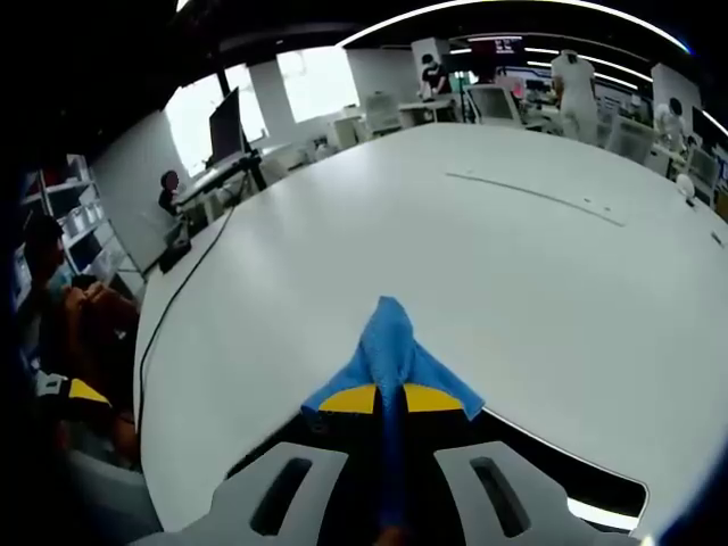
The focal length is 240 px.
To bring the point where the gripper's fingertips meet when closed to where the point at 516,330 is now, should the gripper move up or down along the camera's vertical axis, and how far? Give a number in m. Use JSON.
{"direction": "up", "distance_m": 0.020}

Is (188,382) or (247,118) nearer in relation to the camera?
(188,382)

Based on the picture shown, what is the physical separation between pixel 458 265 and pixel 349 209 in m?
0.193

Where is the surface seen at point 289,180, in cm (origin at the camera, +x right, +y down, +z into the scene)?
(-24.6, -26.8, 58.3)

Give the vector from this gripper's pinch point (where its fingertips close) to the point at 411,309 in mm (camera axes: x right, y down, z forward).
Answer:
(12, -32, 49)

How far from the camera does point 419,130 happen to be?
2.645ft

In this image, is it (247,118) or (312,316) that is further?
(247,118)

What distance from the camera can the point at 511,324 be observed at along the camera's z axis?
14.6cm

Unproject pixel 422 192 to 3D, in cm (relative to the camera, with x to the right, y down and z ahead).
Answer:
(6.2, -12.3, 32.7)

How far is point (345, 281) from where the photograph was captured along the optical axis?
0.217 metres

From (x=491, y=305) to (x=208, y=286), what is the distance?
34.1 cm

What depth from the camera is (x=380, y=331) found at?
0.130 metres

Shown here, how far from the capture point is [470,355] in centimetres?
13.9

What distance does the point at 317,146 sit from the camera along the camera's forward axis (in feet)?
13.809

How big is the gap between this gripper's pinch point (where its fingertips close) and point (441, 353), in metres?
0.034

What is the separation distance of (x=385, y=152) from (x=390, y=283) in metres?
0.497

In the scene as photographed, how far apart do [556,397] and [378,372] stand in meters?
0.108

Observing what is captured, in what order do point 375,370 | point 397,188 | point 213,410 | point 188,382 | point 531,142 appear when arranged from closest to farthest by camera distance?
point 375,370
point 213,410
point 188,382
point 397,188
point 531,142

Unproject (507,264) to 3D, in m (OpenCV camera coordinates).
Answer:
(0.112, -0.012, 0.189)

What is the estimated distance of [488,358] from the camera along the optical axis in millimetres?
133

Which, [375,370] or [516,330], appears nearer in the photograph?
[375,370]

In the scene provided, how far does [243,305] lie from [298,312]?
0.252 feet

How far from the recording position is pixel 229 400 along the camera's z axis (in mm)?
142

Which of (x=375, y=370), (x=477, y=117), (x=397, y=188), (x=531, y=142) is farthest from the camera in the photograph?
(x=477, y=117)

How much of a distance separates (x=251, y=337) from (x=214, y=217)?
1925 mm

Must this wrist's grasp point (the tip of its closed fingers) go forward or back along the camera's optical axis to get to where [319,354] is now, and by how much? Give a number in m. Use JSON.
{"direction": "forward", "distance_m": 0.036}

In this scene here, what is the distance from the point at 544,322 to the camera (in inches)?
5.49
